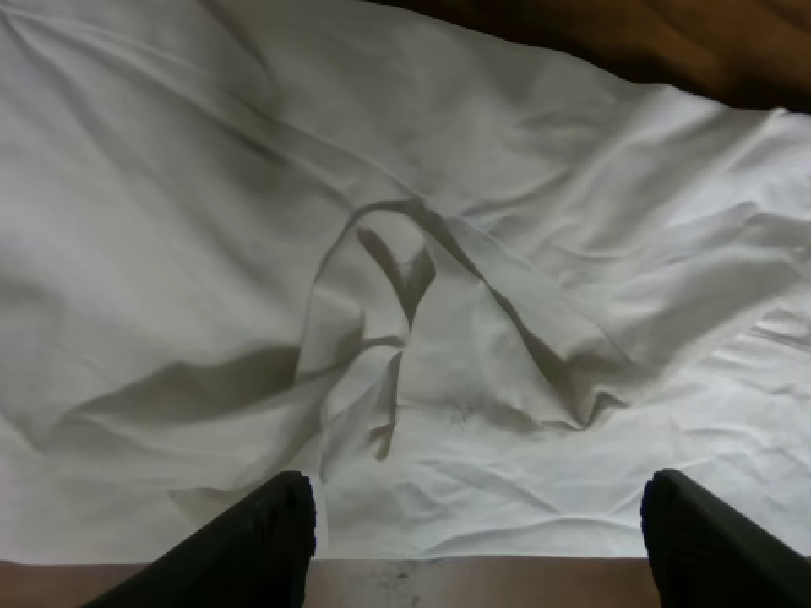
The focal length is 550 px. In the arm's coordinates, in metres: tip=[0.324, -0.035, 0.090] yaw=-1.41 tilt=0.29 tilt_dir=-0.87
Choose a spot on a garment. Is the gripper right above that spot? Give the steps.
Garment: at (426, 267)
Spot straight below the gripper: (406, 320)
Error right in the image ~ 0.007 m
Error up in the image ~ 0.018 m
Image right, in the arm's axes = (cos(yaw), sin(yaw)) = (cos(-1.41), sin(-1.41)) = (0.160, -0.987)
Image up, in the arm's axes = (-sin(yaw), cos(yaw)) = (0.987, 0.160)
Move = error right * image right + error up * image up = 0.007 * (0.160, -0.987) + 0.018 * (0.987, 0.160) = (0.019, -0.004) m
New position = tip + move = (0.324, -0.035) + (0.019, -0.004) = (0.343, -0.039) m
Length of the move = sqrt(0.019**2 + (-0.004)**2) = 0.019 m
Lined up (within 0.02 m)? 0.019 < 0.02, so yes
